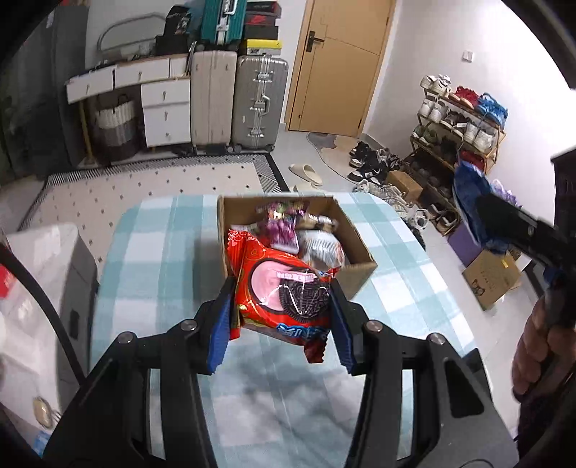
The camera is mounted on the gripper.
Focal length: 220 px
Query: Check whether the distance from the camera to pixel (298, 127) is below 4 m.
A) Yes
B) No
Result: A) Yes
Query: Which has the larger distance to the camera, pixel (206, 133) or pixel (149, 89)?
A) pixel (206, 133)
B) pixel (149, 89)
Result: A) pixel (206, 133)
Query: Roughly how far is pixel (168, 113) from pixel (298, 127) in the actual scene?
A) 1.5 m
B) 1.0 m
C) 0.4 m
D) 0.6 m
Result: A) 1.5 m
Query: does pixel (202, 152) exceed 3.5 m in distance from the camera
A) No
B) Yes
Result: A) No
Query: Which has more distance from the camera: pixel (305, 156) or pixel (168, 113)?
A) pixel (305, 156)
B) pixel (168, 113)
Result: A) pixel (305, 156)
Query: Measure the straight-line distance from pixel (206, 133) to pixel (202, 152).
A) 0.2 m
B) 0.4 m
Result: A) 0.2 m
